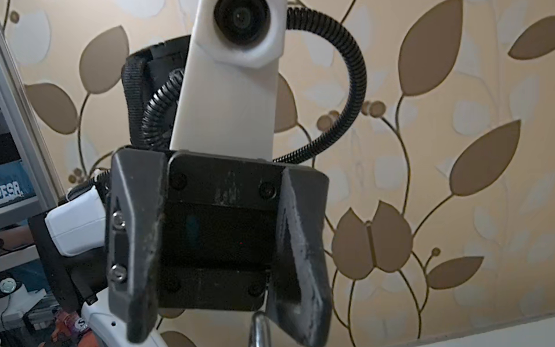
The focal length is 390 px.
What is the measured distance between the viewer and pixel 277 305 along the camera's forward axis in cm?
17.6

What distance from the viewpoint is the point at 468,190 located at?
0.726m

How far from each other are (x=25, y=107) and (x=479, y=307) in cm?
91.7

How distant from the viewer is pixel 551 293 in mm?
770

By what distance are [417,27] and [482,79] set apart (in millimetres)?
140

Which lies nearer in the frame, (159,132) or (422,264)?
(159,132)

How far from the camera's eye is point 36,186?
694 mm

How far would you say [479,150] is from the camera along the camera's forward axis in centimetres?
71.2

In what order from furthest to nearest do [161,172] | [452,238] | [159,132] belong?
[452,238], [159,132], [161,172]

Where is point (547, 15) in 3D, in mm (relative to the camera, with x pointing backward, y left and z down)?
(-672, -433, -234)

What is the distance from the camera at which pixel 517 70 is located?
68.7 cm

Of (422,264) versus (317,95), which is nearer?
(317,95)

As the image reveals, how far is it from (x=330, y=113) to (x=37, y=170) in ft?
1.732

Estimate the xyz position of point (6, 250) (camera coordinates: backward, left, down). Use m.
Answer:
(-0.780, 0.563, 0.151)

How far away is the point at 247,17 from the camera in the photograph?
0.519ft

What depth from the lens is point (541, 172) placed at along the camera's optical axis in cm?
72.3

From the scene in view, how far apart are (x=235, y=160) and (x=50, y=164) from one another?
65.6 cm
